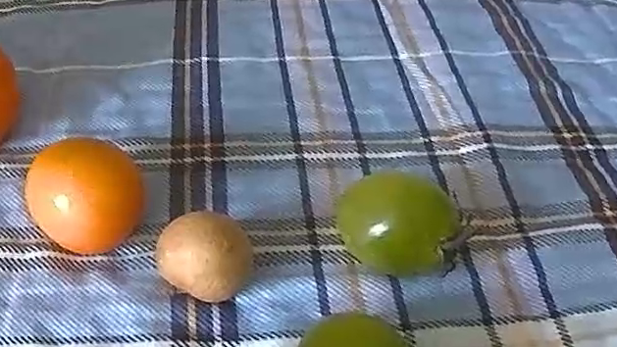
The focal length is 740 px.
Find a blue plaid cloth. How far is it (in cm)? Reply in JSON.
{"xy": [283, 13], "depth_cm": 28.2}
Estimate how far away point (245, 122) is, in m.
0.235
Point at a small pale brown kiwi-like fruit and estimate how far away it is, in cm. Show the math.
Pixel: (202, 251)
Edges: (161, 234), (249, 274)
Apparent size = sqrt((249 - 161)**2 + (274 - 234)**2) = 97 px
Real size ~ 2.4 cm
Depth = focal length * real size / apparent size = 740 * 2.4 / 97 = 18.3 cm
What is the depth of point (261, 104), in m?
0.241
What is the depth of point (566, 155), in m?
0.232
